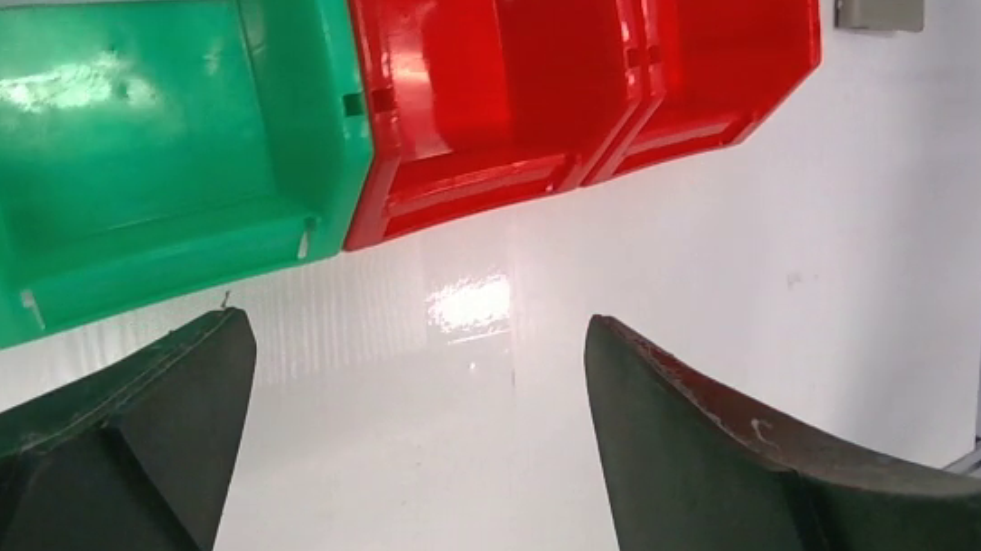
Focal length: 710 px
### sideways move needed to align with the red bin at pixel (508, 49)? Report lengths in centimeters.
right: 3.7 cm

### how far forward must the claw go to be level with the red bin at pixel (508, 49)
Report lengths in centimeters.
about 19.4 cm

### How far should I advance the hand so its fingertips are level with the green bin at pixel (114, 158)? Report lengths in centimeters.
about 10.2 cm

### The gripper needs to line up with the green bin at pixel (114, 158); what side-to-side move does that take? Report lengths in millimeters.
left: 112 mm

